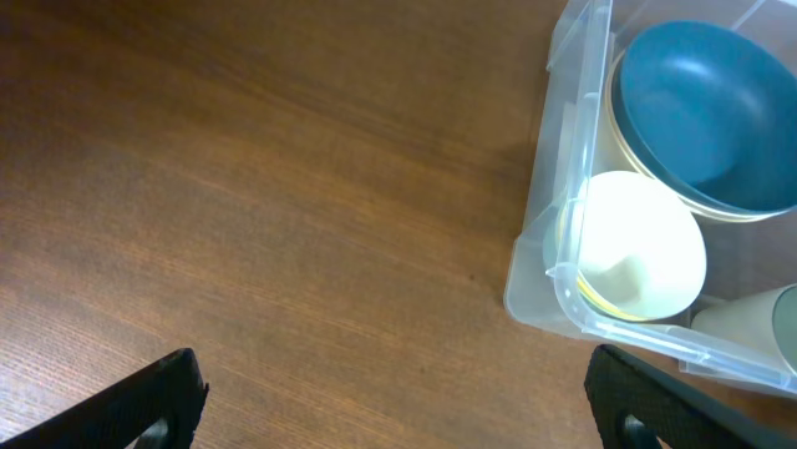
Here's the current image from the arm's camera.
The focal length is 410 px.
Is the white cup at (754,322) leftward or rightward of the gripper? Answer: right
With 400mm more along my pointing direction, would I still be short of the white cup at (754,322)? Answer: No.
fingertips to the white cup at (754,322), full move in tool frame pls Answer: 267mm right / 126mm down / 169mm forward.
